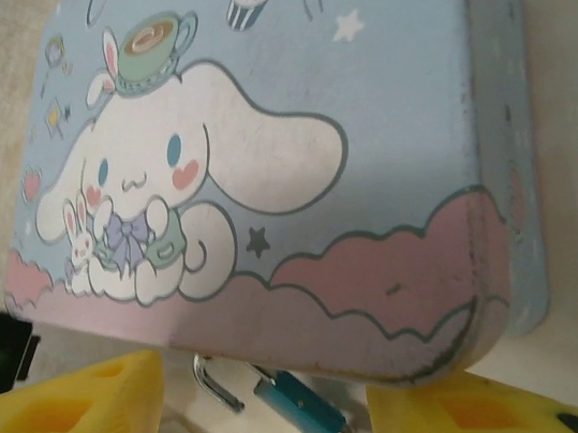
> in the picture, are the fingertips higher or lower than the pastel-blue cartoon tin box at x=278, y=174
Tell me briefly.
In the picture, the fingertips appear lower than the pastel-blue cartoon tin box at x=278, y=174.
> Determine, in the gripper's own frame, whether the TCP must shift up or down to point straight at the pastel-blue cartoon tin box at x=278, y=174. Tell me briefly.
The gripper should go up.
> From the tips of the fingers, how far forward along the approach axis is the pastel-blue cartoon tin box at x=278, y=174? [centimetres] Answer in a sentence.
The approach-axis offset between the TCP and the pastel-blue cartoon tin box at x=278, y=174 is 0.6 cm.
